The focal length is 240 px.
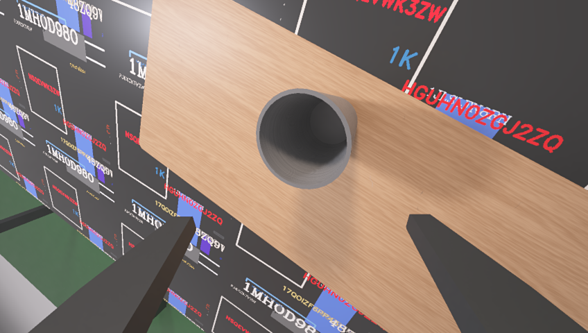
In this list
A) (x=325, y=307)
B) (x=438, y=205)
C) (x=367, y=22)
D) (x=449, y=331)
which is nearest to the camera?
(x=367, y=22)

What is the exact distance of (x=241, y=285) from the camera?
397 millimetres

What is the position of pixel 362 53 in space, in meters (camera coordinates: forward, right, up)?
(0.210, 0.061, 0.101)

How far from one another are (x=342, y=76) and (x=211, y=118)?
17.5 centimetres

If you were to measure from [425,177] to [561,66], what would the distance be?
0.117m

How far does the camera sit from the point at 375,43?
20.4cm

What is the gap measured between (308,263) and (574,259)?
0.253 meters

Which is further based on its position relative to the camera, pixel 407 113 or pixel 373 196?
pixel 373 196

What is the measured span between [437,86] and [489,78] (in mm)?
35

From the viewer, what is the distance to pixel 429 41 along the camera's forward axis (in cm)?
18.8

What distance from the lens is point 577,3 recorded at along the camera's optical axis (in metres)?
0.152

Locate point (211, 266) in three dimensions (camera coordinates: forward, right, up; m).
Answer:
(0.415, -0.144, -0.176)

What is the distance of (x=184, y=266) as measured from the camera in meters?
0.451

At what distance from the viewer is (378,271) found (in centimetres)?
27.9

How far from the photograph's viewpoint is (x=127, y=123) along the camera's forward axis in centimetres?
37.8

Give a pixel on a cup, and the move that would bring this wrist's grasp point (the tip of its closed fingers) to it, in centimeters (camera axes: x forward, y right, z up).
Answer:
[306,137], offset (14.4, 1.1, 5.2)

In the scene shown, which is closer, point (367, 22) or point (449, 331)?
point (367, 22)

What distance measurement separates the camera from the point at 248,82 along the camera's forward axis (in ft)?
0.872
